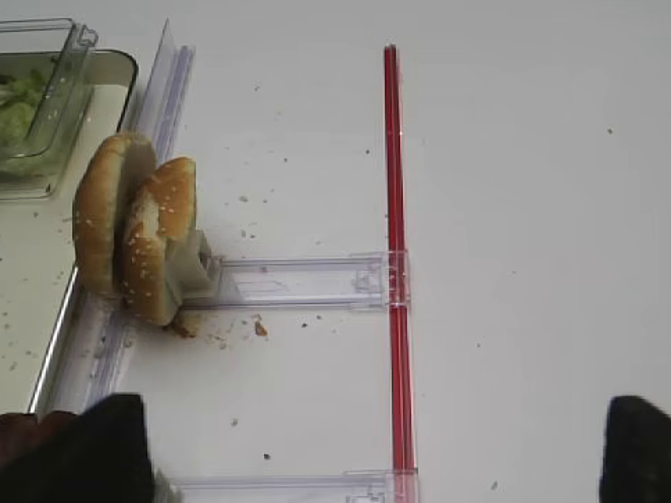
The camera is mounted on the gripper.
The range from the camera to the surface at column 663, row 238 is 413 mm.
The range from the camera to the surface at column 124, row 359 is 389 mm.
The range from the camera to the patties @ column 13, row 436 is 287 mm.
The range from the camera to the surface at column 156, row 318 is 365 mm.
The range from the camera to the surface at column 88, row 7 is 603 mm.
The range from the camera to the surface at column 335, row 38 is 559 mm.
